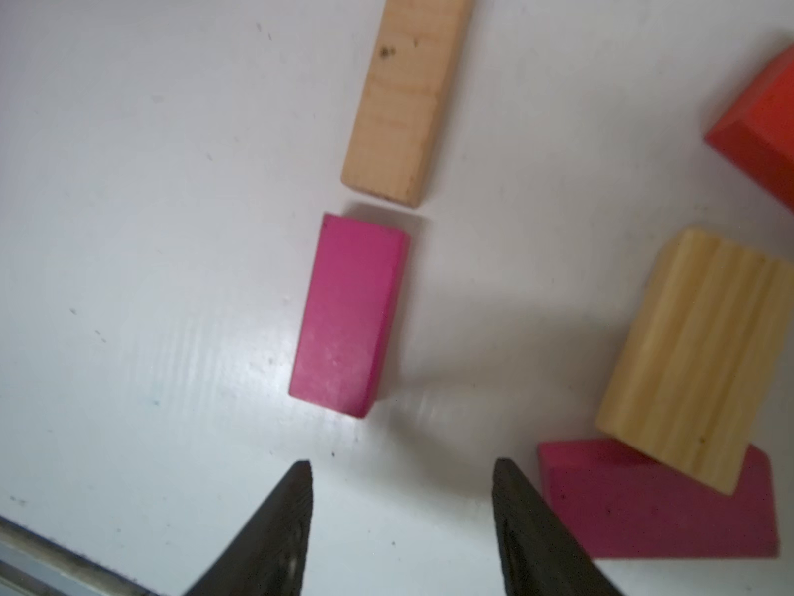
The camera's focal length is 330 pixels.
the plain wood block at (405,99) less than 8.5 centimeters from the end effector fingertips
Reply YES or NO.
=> NO
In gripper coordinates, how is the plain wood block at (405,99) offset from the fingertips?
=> right 0.2 centimeters, up 9.2 centimeters and forward 6.1 centimeters
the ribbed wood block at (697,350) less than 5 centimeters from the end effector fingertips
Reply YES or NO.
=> NO
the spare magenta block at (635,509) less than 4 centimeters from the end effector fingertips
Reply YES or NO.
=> NO
